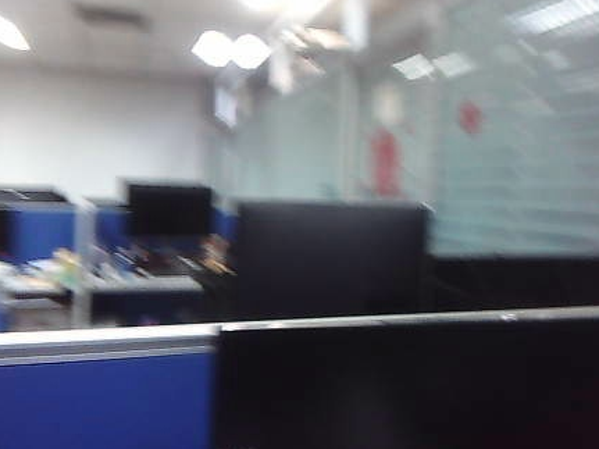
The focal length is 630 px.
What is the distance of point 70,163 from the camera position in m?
4.834

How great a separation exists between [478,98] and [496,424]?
63.91 inches

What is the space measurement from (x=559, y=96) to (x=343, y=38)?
5.267 ft

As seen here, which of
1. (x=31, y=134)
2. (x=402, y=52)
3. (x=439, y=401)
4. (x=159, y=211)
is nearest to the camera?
(x=439, y=401)

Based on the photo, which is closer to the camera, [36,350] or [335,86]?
[36,350]

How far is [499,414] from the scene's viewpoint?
527mm

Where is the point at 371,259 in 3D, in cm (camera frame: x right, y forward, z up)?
(10.1, 88.6, -4.9)

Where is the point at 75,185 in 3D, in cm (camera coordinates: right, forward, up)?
(-172.1, 484.1, 30.0)

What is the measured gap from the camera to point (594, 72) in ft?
5.121

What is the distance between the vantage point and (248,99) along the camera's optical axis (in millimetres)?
4690

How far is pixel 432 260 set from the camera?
875 mm

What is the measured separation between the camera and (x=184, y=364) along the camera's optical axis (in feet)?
2.032

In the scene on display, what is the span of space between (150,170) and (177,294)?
2341 millimetres

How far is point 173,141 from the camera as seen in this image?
16.495ft

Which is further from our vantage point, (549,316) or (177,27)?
(177,27)

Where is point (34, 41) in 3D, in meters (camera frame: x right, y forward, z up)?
(-1.953, 4.624, 1.351)

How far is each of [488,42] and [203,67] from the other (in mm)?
3444

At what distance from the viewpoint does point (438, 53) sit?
2.225 metres

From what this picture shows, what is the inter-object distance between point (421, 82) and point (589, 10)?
81.7 centimetres

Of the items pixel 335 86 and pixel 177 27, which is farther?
pixel 177 27

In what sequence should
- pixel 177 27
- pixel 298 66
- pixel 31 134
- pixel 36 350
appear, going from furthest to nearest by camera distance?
1. pixel 31 134
2. pixel 177 27
3. pixel 298 66
4. pixel 36 350

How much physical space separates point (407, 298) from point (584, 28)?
1090 mm

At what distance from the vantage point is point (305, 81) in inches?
140.66
